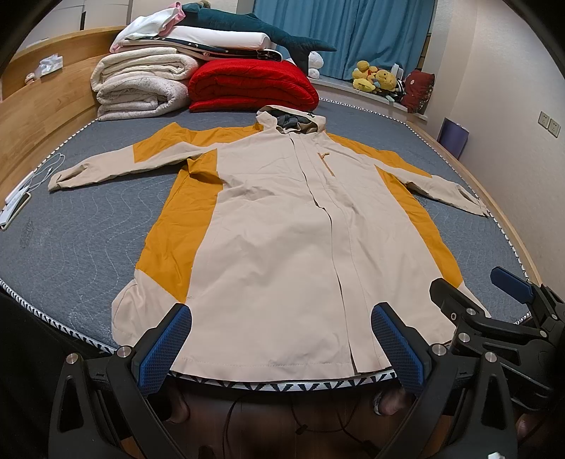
> Estimate how far pixel (208, 368) lies from pixel (308, 230) in the physical scene. Answer in centimeters. Leave out the unit.
25.1
> Less than 20 cm from the camera: is that where pixel (393, 178) is? (Y/N)
N
> Given 20 cm, is pixel (427, 248) nearer the camera than that? (Y/N)
N
> farther from camera: pixel (308, 230) than pixel (277, 365)? (Y/N)
Y
> From where this photo was taken, how far away is pixel (208, 368), in centimeters? Leave out the unit.
21.2
> Compute the depth of pixel (187, 155) in camera coordinates. Answer in centimeters. Leave out the unit.
46.4
